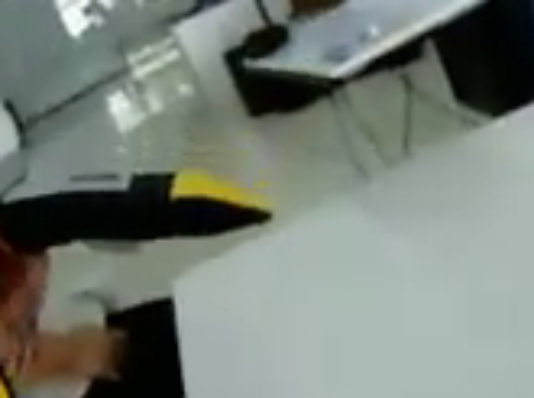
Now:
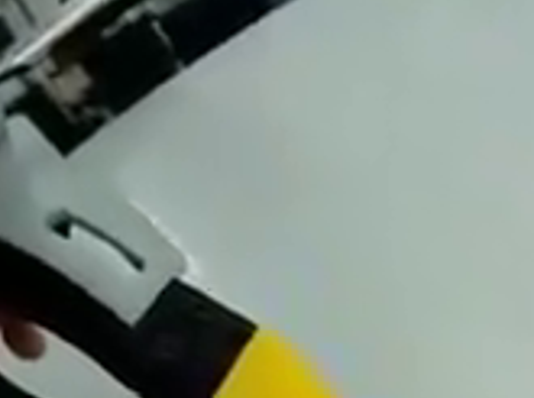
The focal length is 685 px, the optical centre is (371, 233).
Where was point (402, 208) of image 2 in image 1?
out of view
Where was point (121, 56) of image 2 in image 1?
hidden
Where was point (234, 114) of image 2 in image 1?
out of view
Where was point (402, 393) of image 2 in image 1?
out of view
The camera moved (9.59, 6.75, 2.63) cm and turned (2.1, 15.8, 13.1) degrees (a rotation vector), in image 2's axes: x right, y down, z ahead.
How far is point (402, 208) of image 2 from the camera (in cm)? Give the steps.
Match in image 1: out of view, so can't triangulate
Estimated depth ≈ 27.4 cm
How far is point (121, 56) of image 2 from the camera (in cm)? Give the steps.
Match in image 1: hidden, so can't triangulate
Estimated depth ≈ 352.5 cm
